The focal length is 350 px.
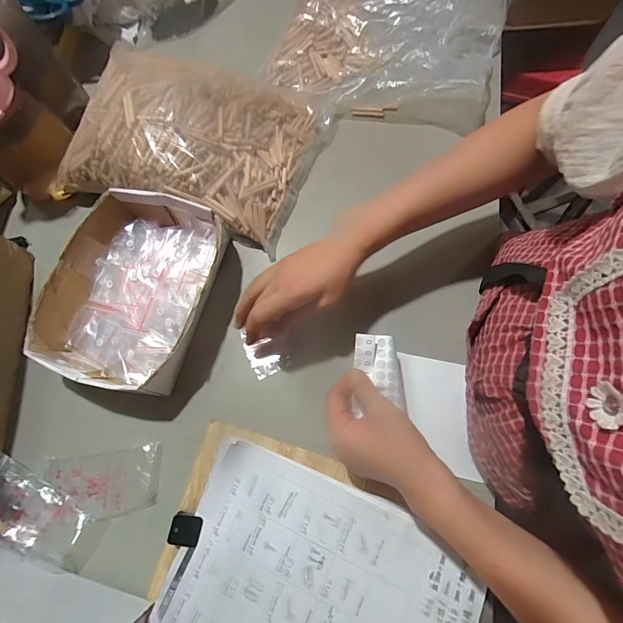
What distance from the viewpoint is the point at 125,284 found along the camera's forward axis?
467 mm

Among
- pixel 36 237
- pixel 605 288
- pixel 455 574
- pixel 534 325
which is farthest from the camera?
pixel 36 237

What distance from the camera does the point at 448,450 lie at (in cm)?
39.8

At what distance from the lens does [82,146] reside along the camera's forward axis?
0.479 meters

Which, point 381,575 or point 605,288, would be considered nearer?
point 605,288

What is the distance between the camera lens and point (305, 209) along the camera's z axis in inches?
20.48

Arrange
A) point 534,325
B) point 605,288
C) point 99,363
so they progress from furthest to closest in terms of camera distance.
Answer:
point 99,363
point 534,325
point 605,288

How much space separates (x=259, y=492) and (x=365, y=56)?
0.660m

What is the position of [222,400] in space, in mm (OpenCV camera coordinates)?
(-108, 108, 429)

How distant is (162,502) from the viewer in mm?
398

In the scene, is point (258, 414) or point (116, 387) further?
point (258, 414)

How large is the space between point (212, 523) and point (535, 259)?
43.0 cm

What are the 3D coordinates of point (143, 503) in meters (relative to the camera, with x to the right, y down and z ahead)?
(-0.188, 0.216, 0.396)

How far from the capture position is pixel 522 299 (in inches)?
12.81

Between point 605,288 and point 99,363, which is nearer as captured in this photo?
point 605,288

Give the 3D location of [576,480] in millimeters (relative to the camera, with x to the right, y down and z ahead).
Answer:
(166, 106, 221)

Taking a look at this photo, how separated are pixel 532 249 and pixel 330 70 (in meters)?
0.440

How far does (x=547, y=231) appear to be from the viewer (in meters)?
0.366

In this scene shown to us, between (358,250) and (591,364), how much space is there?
216mm

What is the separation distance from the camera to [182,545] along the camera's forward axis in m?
0.371

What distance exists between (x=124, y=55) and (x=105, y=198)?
23.3 cm

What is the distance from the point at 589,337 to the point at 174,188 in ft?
1.529

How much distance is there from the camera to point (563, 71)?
914mm
